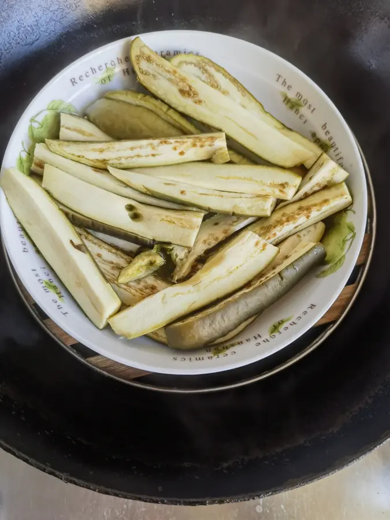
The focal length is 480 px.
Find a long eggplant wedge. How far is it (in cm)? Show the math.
Pixel: (143, 151)
Endpoints: (53, 151), (226, 148)
Span in pixels = √((226 - 53)² + (151 - 148)²) = 173 px
True span ≈ 10.0 cm
Distance = focal length · true span / span in pixels = 480 · 10.0 / 173 = 27.7 cm
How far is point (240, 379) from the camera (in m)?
0.321
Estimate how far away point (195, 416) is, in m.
0.321
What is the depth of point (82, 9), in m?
0.327
